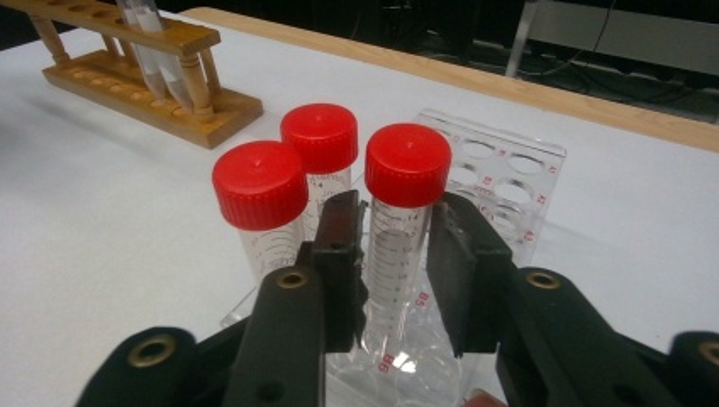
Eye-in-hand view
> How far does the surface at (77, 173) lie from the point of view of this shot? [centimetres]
28.1 cm.
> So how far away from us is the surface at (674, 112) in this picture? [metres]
1.528 m.
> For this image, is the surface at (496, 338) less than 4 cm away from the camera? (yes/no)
No.
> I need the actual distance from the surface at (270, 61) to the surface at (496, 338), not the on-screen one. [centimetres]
42.4 cm.
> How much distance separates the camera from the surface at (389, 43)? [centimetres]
175.1 cm.
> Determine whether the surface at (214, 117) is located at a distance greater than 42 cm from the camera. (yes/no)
No.
